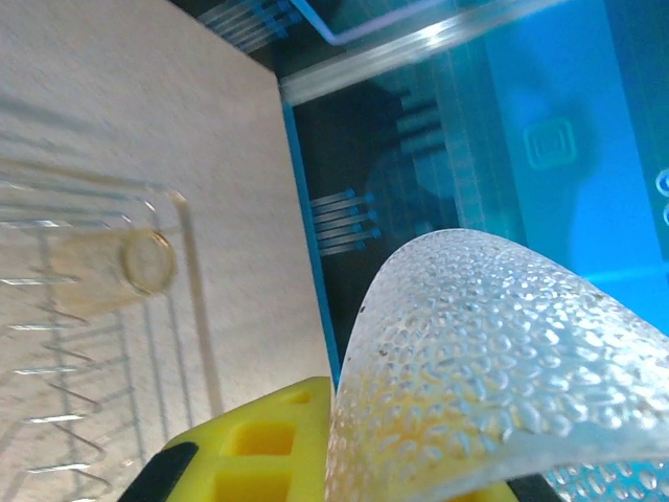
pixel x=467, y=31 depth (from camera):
753 mm
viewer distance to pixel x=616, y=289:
678 mm
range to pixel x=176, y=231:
507 mm
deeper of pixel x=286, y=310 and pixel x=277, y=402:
pixel x=286, y=310
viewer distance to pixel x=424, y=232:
806 mm
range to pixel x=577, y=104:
693 mm
